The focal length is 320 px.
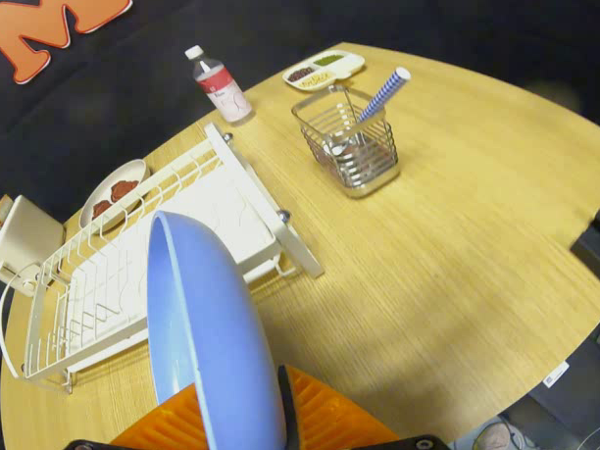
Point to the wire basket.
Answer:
(352,140)

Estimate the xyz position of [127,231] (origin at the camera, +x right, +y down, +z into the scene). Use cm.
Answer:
(-26.5, 1.0, 44.7)

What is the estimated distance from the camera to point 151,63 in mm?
582

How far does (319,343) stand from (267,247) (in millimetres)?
94

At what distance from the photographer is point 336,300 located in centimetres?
25.1

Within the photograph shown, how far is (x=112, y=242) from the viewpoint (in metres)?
0.446

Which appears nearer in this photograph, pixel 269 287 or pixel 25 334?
pixel 269 287

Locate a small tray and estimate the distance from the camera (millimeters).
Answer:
(323,69), 546 millimeters

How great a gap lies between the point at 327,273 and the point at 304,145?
0.227m

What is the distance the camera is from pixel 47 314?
0.409 m

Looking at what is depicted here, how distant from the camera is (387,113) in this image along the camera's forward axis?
395mm

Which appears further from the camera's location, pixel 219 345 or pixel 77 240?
pixel 77 240

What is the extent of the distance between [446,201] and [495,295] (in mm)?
110

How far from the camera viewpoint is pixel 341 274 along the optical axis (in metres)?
0.267

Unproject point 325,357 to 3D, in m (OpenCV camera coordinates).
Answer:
(0.022, 0.112, 0.220)

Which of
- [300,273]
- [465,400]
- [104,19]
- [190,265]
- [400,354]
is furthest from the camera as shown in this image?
[104,19]

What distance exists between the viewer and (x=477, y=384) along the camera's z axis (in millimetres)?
162

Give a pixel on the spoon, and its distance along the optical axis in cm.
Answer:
[385,93], 22.2 cm

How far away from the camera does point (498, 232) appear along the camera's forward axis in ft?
0.758

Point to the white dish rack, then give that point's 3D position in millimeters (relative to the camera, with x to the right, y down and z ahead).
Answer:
(125, 266), at (-242, 65, 396)

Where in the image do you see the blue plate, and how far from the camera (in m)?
[208,334], 0.086 m

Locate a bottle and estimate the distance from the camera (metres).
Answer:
[221, 83], 0.477 metres

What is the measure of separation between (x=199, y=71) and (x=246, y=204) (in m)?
0.300
